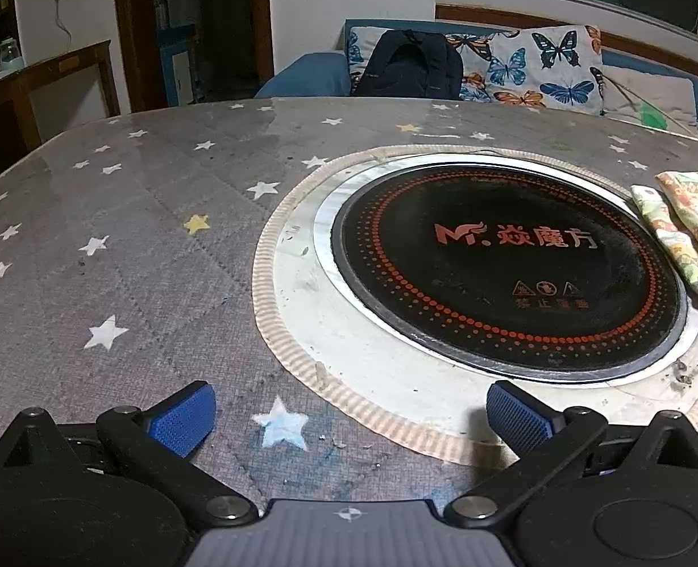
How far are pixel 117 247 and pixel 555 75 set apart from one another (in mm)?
1833

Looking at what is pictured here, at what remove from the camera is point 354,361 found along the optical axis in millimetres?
177

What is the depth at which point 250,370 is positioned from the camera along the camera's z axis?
0.562ft

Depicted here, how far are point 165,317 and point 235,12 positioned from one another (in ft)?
13.044

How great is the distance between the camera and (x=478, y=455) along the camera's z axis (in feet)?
0.449

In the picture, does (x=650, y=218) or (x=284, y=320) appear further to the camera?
(x=650, y=218)

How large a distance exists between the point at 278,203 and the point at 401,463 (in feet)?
0.664

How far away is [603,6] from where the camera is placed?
5.900ft

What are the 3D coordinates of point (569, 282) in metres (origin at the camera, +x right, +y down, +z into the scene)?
(0.124, -0.001, 0.215)

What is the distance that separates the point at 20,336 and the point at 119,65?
2340mm

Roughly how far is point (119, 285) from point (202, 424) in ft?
0.427

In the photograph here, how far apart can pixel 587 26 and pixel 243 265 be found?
1.973m

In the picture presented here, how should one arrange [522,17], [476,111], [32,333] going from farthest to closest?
[522,17] → [476,111] → [32,333]

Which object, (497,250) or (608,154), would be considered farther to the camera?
(608,154)

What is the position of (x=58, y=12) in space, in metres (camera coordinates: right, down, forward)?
(-1.654, -1.547, 1.604)

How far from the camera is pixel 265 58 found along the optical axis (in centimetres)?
184.3

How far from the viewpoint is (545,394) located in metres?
0.157

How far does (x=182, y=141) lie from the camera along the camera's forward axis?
0.416m

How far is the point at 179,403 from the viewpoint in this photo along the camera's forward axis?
11.5 centimetres

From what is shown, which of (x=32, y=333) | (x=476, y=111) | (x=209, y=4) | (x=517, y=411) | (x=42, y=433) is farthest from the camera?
(x=209, y=4)

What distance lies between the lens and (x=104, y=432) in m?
0.081

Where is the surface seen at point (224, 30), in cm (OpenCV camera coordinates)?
(-113.9, -231.3, 326.4)

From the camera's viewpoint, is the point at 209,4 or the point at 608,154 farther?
the point at 209,4
